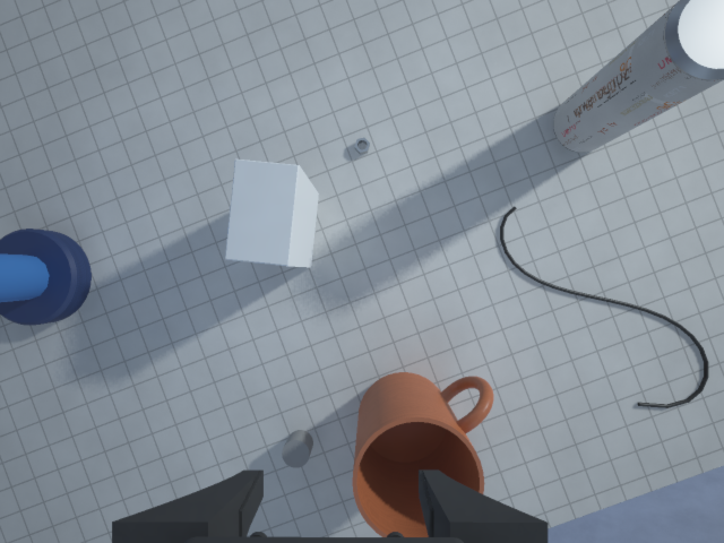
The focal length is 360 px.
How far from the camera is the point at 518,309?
0.336 metres

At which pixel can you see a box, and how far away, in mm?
(272, 214), 247 mm

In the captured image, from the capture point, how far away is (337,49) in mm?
339

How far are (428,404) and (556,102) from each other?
0.977 ft

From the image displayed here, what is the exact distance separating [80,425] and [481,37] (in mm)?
535

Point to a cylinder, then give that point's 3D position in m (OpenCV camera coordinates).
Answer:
[298,449], at (-0.058, 0.160, 0.321)

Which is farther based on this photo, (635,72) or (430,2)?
(430,2)

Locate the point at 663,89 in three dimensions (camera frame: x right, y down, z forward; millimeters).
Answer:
(188, -113, 222)

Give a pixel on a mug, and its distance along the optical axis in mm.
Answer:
[412,447], 335 mm

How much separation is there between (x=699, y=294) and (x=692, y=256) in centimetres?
3.6

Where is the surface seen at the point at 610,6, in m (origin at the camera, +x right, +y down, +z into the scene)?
(0.232, -0.247, 0.333)

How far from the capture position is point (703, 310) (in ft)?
1.086

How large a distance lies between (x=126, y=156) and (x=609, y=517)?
1030 mm

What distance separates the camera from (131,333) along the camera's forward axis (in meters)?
0.345

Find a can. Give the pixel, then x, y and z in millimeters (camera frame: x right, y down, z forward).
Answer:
(647,77), at (179, -121, 223)

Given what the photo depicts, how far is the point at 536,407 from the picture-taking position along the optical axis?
335mm

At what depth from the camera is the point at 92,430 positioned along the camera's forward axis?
1.138 feet

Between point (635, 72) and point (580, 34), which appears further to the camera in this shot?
point (580, 34)

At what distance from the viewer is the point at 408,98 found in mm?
338

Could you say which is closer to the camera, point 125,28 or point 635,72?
point 635,72

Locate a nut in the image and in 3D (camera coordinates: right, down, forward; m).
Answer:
(362, 151), at (0.001, -0.112, 0.332)

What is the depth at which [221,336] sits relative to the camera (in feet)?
1.126
